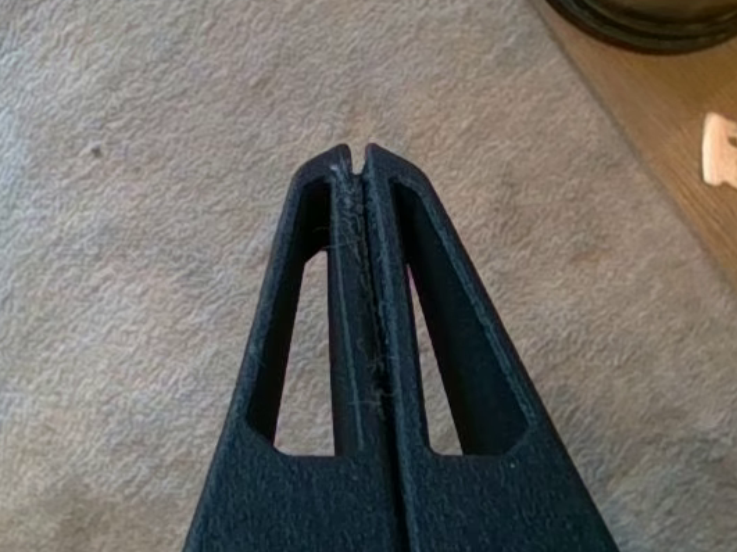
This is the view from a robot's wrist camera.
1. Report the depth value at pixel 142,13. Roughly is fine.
Roughly 0.66 m.
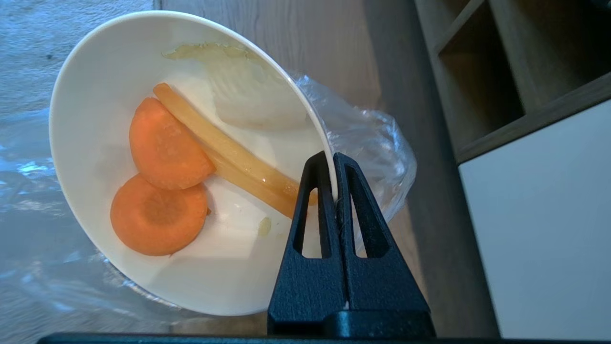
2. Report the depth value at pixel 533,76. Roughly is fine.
Roughly 0.36 m.
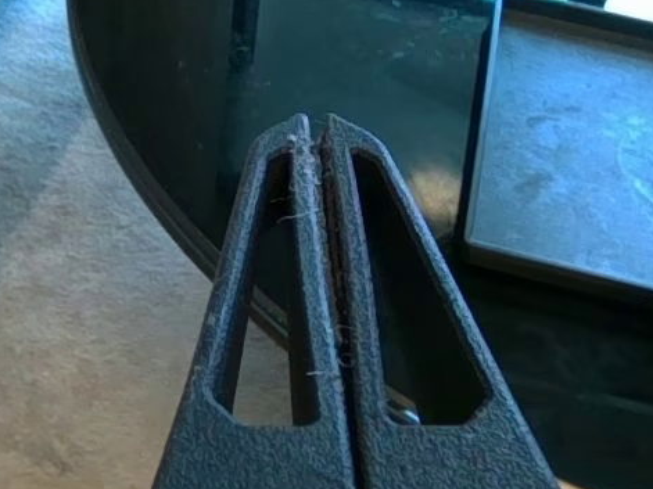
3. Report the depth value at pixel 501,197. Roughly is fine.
Roughly 0.53 m.
